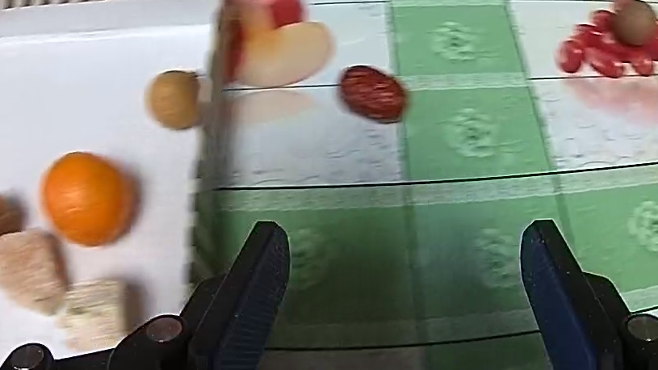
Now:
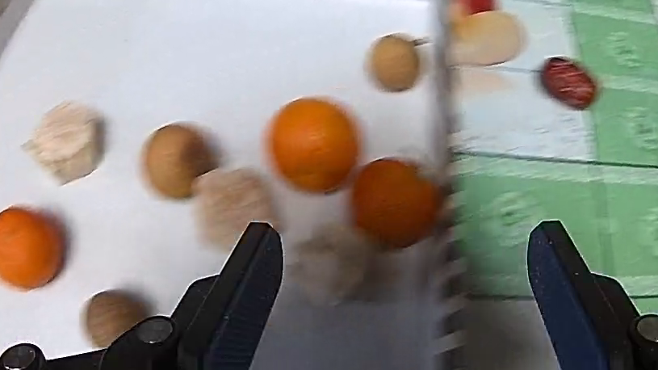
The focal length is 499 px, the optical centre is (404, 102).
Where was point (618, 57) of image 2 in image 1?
[446, 52]
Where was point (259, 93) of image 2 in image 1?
[59, 148]
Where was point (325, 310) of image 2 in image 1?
hidden
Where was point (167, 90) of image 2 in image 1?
out of view
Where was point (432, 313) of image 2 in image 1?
out of view
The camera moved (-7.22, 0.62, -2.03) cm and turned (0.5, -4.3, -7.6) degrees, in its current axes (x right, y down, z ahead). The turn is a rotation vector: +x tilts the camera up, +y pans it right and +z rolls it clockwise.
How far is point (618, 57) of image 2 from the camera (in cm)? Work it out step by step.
Match in image 1: (446, 52)
Lens distortion: too large to triangulate
Depth ≈ 23.9 cm
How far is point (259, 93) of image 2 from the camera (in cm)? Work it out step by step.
Match in image 1: (59, 148)
Lens distortion: too large to triangulate
Depth ≈ 20.2 cm
